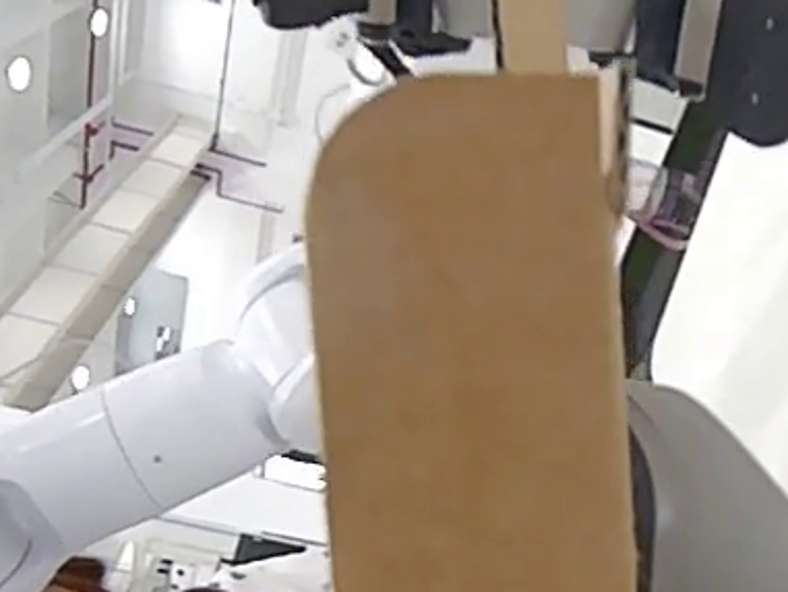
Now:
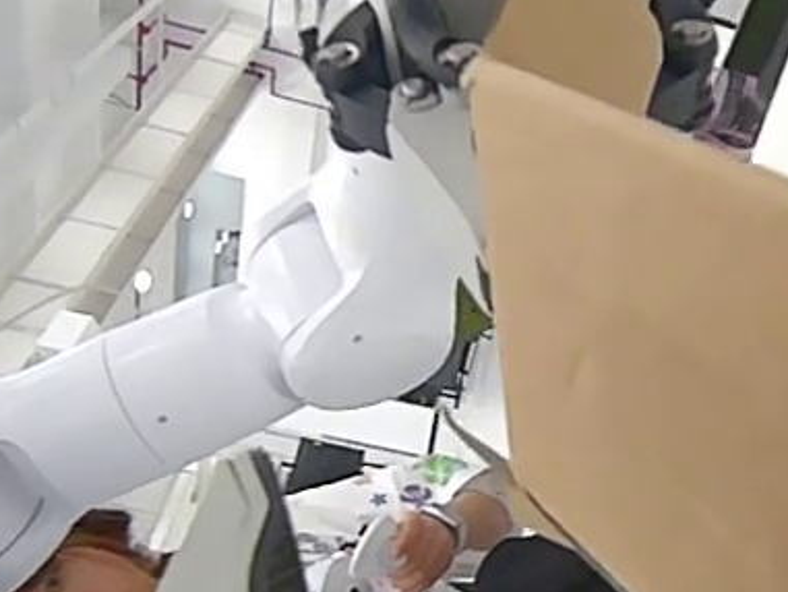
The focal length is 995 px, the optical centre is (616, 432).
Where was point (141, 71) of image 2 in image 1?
[87, 170]
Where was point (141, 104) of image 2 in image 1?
[86, 203]
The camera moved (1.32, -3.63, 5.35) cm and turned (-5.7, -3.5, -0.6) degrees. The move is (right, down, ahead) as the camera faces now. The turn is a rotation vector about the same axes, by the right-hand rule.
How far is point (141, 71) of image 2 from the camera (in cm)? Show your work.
In image 1: (87, 170)
Lens distortion: too large to triangulate
Estimated depth ≈ 638.4 cm
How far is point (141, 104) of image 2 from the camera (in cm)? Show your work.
In image 1: (86, 203)
Lens distortion: too large to triangulate
Estimated depth ≈ 637.9 cm
